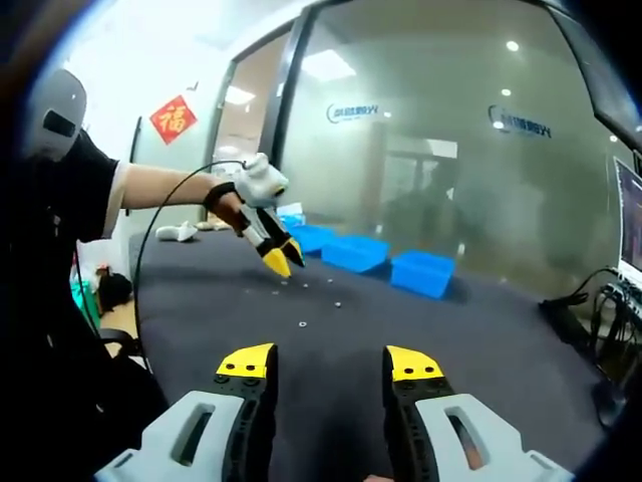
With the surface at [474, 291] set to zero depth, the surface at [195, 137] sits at 36.8 inches.
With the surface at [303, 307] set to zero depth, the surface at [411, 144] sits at 13.5 inches.
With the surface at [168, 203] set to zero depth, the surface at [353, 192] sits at 20.4 inches.
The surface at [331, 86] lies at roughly 30.3 inches from the camera.
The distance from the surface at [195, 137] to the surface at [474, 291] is 80.5 inches.
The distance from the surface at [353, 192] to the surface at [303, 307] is 23.4 inches.
